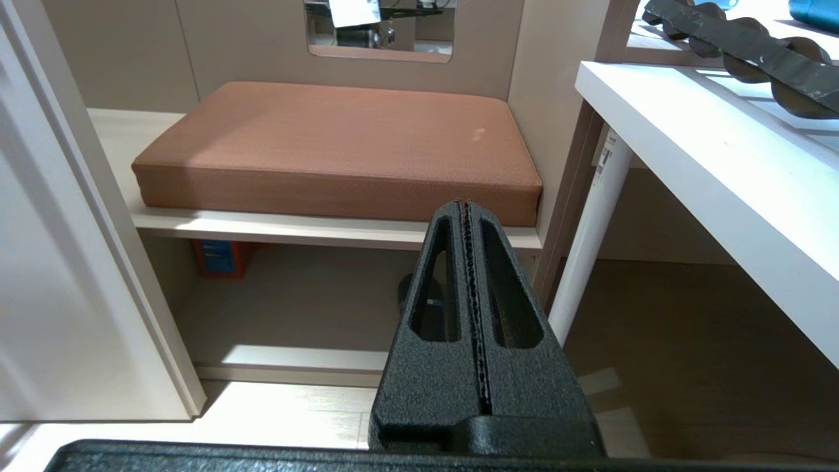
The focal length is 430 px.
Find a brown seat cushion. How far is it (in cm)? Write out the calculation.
Pixel: (284, 148)
Opposite edges: (154, 141), (531, 161)
Apparent size = sqrt((531 - 154)**2 + (161 - 141)**2) = 378 px
Actual size ~ 65.3 cm
Distance = focal length * actual size / apparent size = 430 * 65.3 / 378 = 74.3 cm
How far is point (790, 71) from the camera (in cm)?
35.0
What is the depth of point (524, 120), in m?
0.855
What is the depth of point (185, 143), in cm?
72.3
